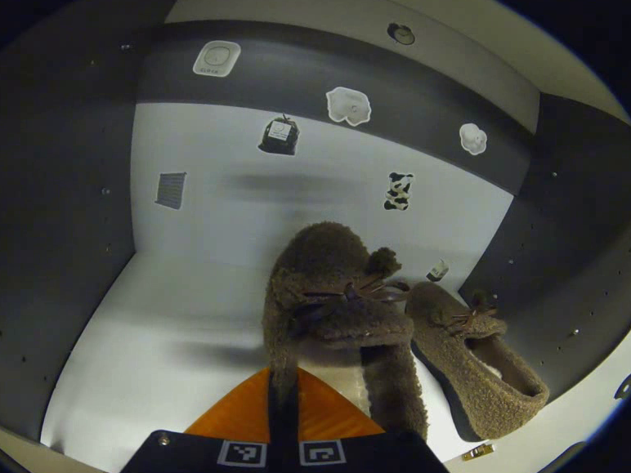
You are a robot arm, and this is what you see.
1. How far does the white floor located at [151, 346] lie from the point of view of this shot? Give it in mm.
157
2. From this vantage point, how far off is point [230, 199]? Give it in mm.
250
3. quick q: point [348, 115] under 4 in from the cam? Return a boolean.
false
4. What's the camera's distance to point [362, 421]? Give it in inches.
3.0
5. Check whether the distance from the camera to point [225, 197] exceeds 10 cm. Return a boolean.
true
